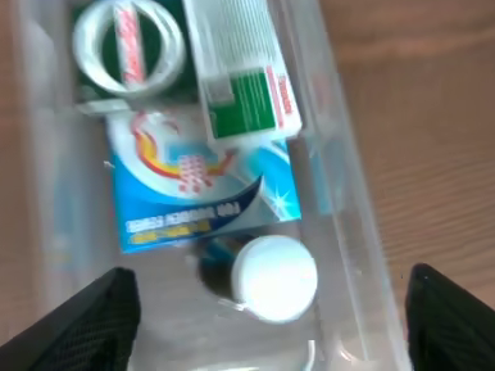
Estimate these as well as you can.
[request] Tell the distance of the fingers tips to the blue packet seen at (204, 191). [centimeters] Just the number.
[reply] 14.5
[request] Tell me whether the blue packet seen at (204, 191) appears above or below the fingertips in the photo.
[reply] above
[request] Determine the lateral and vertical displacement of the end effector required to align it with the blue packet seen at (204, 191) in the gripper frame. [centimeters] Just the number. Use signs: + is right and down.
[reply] -3.2, 5.8
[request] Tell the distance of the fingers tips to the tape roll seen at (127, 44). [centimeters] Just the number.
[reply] 17.3
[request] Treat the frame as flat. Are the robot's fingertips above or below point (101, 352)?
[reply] above
